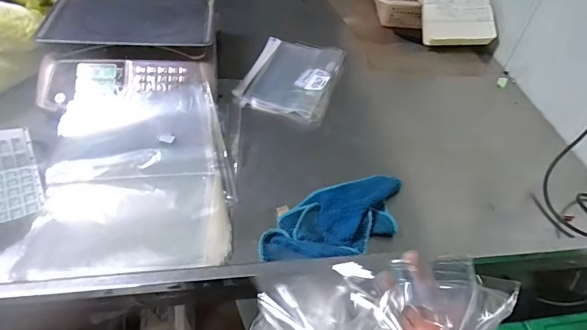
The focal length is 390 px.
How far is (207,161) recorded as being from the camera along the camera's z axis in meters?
0.69

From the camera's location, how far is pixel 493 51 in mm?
1023

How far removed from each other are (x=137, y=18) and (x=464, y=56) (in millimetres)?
796

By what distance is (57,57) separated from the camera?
76.0cm

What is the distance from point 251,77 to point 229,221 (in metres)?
0.39

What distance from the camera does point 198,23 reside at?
0.84 m

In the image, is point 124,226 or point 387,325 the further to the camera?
point 124,226

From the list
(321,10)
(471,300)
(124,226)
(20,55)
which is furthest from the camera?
(321,10)

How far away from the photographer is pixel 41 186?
2.081 ft

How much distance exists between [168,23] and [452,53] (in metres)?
0.70

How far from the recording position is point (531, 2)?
888 mm

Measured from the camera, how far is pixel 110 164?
67.1 centimetres

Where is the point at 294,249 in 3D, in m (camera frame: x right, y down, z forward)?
(0.002, 0.124, 0.578)

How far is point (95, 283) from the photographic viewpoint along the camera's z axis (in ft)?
1.73

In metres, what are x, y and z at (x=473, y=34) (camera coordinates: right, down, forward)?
(0.445, -0.324, 0.971)

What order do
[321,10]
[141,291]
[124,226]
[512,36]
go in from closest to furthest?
[141,291] → [124,226] → [512,36] → [321,10]

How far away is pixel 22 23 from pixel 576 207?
1.06 m

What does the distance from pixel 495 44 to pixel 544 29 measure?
154mm

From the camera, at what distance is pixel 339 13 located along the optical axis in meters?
1.13

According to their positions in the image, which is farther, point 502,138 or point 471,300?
point 502,138

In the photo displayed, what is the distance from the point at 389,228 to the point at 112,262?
1.381ft

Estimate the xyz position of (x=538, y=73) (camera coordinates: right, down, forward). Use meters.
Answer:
(0.564, -0.211, 0.905)

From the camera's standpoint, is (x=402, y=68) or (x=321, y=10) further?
(x=321, y=10)
